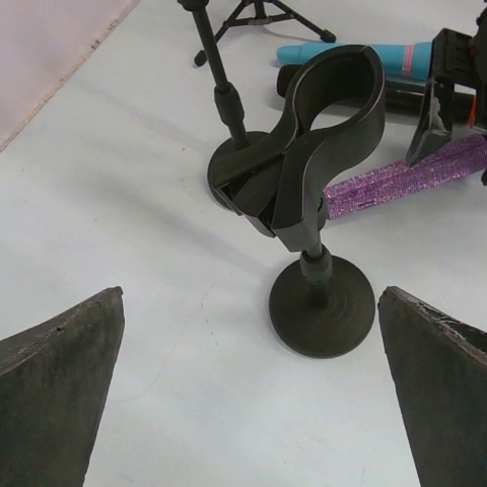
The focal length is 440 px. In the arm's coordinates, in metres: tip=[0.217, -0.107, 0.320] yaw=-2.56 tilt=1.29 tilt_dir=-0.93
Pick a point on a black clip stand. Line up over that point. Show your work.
Black clip stand: pixel (271, 178)
Going straight down, the gripper lands at: (313, 388)
Gap right in the picture ≈ 0.003 m
Gap up in the picture ≈ 0.066 m
Picture right, in the arm's axes = (cos(yaw), sin(yaw)) = (cos(-2.56), sin(-2.56)) = (-0.836, -0.549)
Picture up, in the arm's axes = (-sin(yaw), cos(yaw)) = (0.549, -0.836)
Move = gap right · picture right + gap up · picture up = 0.003 · (-0.836, -0.549) + 0.066 · (0.549, -0.836) = (0.034, -0.057) m
New position = tip + move = (0.217, -0.107) + (0.034, -0.057) = (0.251, -0.164) m
Distance to move = √(0.034² + (-0.057)²) = 0.066 m
Lined up before the move (within 0.02 m)? 0.066 ≥ 0.02, so no
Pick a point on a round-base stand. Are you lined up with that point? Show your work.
Round-base stand: pixel (322, 330)
Going straight down, the gripper lands at: (313, 388)
Gap right in the picture ≈ 0.012 m
Gap up in the picture ≈ 0.054 m
Picture right, in the arm's axes = (cos(yaw), sin(yaw)) = (cos(-2.56), sin(-2.56)) = (-0.836, -0.549)
Picture up, in the arm's axes = (-sin(yaw), cos(yaw)) = (0.549, -0.836)
Move = gap right · picture right + gap up · picture up = 0.012 · (-0.836, -0.549) + 0.054 · (0.549, -0.836) = (0.020, -0.052) m
New position = tip + move = (0.217, -0.107) + (0.020, -0.052) = (0.237, -0.159) m
Distance to move = √(0.020² + (-0.052)²) = 0.056 m
Lined up (within 0.02 m)? 0.056 ≥ 0.02, so no
